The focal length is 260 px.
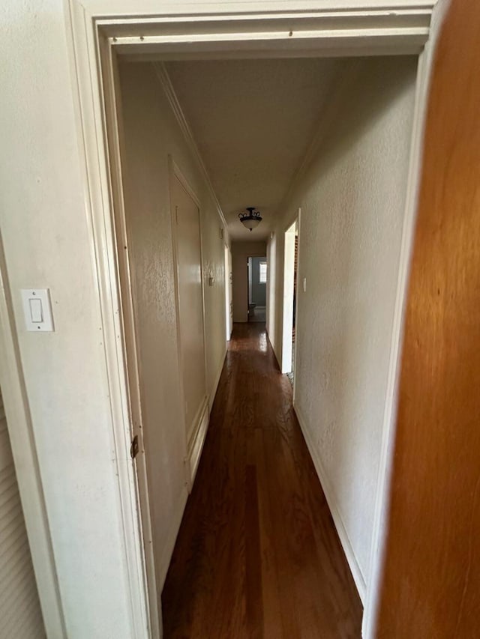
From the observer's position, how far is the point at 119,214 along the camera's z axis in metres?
0.69

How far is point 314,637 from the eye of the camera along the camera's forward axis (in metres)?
1.02

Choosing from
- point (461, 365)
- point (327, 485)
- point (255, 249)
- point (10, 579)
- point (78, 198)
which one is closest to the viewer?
point (461, 365)

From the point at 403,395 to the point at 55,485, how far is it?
110 centimetres

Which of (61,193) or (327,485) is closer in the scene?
(61,193)

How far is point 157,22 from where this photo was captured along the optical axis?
0.60m

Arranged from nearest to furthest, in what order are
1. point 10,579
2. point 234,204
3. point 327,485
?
point 10,579
point 327,485
point 234,204

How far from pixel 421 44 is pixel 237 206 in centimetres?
319

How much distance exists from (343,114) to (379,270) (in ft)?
3.18

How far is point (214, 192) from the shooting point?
9.89ft

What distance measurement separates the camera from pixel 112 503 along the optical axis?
81 centimetres

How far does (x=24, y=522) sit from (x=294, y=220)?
2.97 metres

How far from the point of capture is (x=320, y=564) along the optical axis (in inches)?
50.1

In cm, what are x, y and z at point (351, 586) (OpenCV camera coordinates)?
(51, 123, 118)

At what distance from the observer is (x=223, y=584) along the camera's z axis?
3.91 feet

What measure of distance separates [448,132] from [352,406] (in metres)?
1.09

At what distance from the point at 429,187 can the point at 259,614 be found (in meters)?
1.68

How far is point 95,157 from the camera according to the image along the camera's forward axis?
64cm

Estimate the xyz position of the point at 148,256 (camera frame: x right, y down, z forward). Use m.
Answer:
(-0.38, -0.26, 1.08)

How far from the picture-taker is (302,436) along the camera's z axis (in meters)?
2.28

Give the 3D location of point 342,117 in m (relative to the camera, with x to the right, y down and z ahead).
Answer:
(0.55, -1.09, 1.39)

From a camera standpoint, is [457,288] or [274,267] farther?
[274,267]

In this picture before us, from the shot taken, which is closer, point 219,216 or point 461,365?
point 461,365
